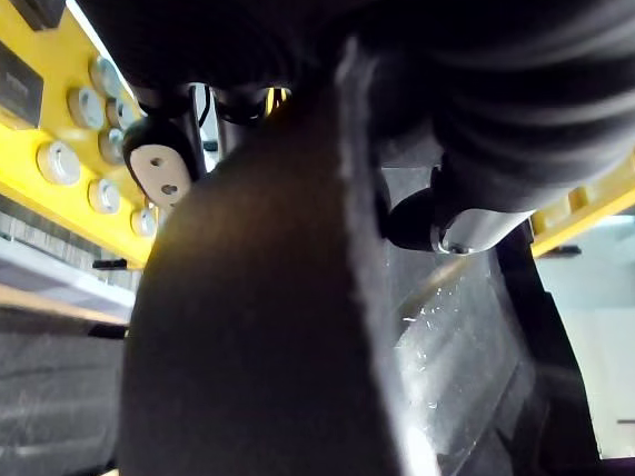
the point at <349, 197> depth from viewpoint	0.061 metres.
the point at <289, 91> range from camera	0.078 metres.
the point at <407, 59> camera distance	0.057 metres.
d(the point at <289, 91>, the point at <191, 310>)	0.053 metres.
depth at the point at <266, 426>	0.055 metres.
